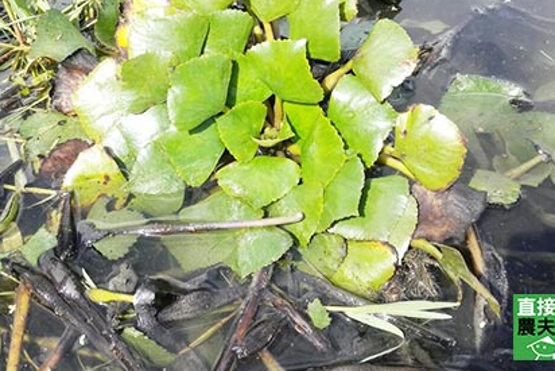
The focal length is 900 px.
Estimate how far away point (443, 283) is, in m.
0.736
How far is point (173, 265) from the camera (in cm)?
78.0
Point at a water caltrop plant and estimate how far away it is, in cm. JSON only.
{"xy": [259, 123], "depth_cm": 77.1}
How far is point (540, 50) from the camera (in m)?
0.934
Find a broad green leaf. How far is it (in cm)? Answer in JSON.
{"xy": [360, 118], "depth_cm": 74.8}
